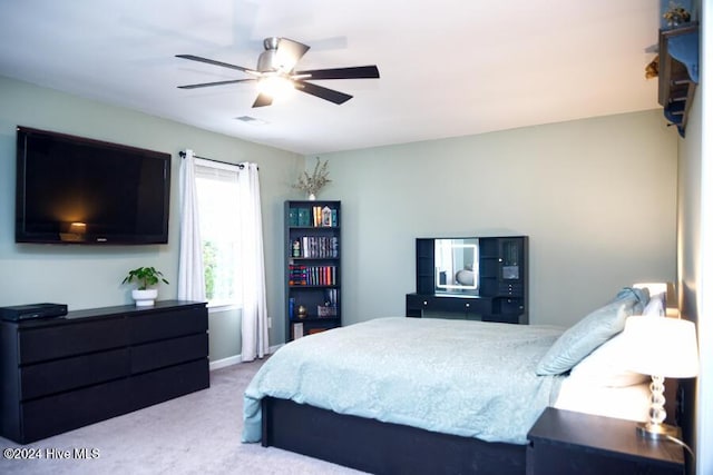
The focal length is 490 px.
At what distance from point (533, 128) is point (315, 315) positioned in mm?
3412

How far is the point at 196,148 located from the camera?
5.25 m

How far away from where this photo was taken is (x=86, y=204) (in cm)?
409

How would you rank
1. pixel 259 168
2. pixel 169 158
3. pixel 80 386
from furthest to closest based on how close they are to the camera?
1. pixel 259 168
2. pixel 169 158
3. pixel 80 386

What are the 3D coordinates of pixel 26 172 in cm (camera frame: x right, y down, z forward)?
(-249, -49, 370)

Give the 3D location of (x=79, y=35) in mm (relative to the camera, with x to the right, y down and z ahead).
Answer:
(-1701, -1246, 3008)

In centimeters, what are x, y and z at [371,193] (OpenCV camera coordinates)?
(19, -57, 630)

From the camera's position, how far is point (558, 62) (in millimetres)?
3479

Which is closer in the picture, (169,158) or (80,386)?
(80,386)

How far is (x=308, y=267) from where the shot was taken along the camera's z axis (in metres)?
6.30

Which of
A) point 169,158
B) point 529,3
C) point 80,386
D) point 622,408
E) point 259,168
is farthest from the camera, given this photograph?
point 259,168

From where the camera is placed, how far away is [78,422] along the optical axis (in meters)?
3.59

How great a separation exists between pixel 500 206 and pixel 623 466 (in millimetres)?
3900

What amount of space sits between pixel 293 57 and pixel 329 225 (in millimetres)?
3341

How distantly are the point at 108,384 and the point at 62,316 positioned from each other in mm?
628

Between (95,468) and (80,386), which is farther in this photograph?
(80,386)

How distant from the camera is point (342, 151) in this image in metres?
6.52

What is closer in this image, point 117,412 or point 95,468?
point 95,468

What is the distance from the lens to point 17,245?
3764 mm

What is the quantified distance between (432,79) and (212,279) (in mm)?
3246

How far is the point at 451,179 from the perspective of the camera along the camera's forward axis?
18.8ft

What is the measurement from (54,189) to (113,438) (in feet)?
6.46

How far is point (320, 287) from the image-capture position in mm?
6219
